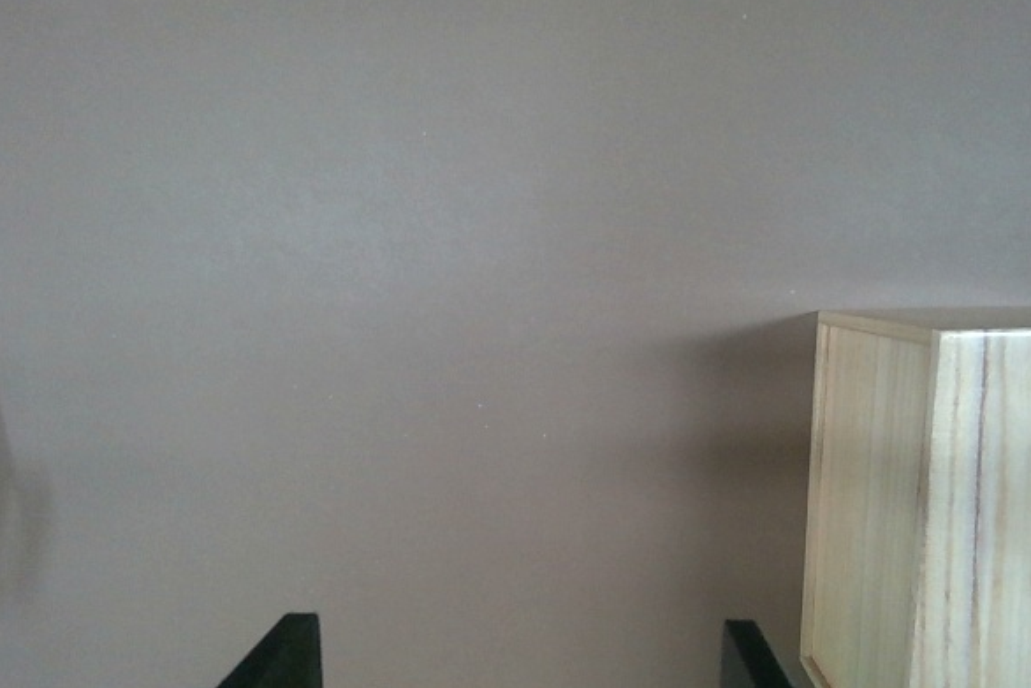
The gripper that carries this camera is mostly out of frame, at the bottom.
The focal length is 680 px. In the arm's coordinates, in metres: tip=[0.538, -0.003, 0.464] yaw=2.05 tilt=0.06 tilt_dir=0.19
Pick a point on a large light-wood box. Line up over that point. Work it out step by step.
Large light-wood box: pixel (965, 604)
Spot straight below the gripper: (562, 396)
Gap right in the image ≈ 0.262 m
Gap up in the image ≈ -0.112 m
Image right, in the arm's axes = (cos(yaw), sin(yaw)) = (cos(2.05), sin(2.05)) = (-0.461, 0.887)
Image up, in the arm's axes = (-sin(yaw), cos(yaw)) = (-0.887, -0.461)
Move = gap right × image right + gap up × image up = 0.262 × (-0.461, 0.887) + (-0.112) × (-0.887, -0.461) = (-0.021, 0.284) m
Target = tip + move = (0.538, -0.003) + (-0.021, 0.284) = (0.517, 0.281) m
Length of the move = √((-0.021)² + 0.284²) = 0.285 m
Already lined up (within 0.02 m)? 0.285 ≥ 0.02, so no
